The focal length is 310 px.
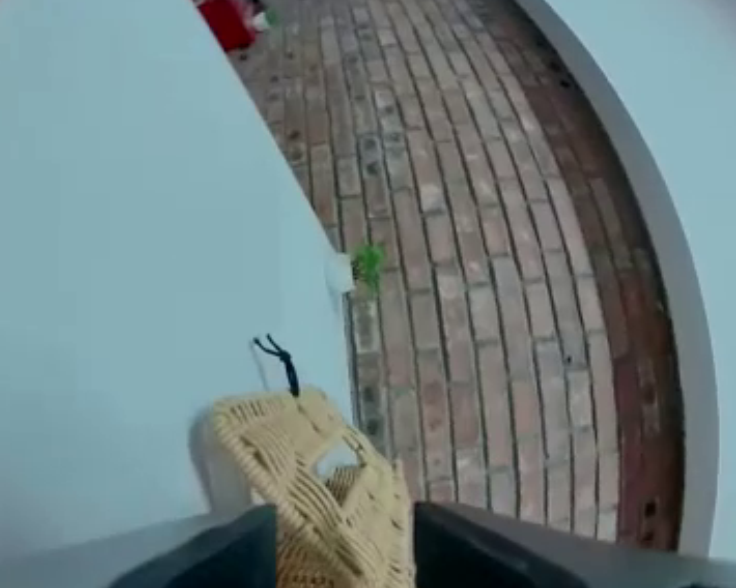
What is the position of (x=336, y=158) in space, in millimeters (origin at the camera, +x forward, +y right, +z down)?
(712, -68, -315)

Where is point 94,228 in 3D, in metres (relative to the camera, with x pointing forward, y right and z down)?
(0.097, -0.104, -0.030)

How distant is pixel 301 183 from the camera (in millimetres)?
702

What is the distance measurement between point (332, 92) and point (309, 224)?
56.5 centimetres

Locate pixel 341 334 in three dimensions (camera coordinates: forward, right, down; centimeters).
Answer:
(54.4, -4.7, 7.0)

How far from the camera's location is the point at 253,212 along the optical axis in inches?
9.80

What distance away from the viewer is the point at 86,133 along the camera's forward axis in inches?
3.72

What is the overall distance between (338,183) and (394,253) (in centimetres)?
21.1

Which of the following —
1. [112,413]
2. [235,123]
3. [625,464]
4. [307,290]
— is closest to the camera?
[112,413]

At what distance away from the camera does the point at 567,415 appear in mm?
509

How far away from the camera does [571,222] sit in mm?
618

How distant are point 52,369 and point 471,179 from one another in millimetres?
730

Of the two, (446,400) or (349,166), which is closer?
(446,400)

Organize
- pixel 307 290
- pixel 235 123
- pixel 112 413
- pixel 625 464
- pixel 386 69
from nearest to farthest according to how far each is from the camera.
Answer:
pixel 112 413 < pixel 235 123 < pixel 307 290 < pixel 625 464 < pixel 386 69

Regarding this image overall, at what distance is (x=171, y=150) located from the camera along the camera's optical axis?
15.0 centimetres

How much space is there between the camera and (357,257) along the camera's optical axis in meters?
0.476

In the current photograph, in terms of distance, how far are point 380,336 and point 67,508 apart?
54.1 cm

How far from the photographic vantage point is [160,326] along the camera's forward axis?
4.97 inches

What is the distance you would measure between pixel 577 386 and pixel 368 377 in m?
0.403

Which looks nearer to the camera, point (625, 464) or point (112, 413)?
point (112, 413)

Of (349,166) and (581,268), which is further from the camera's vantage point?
(349,166)

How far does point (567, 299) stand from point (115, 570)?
0.709 meters

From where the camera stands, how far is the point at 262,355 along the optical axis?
226 mm
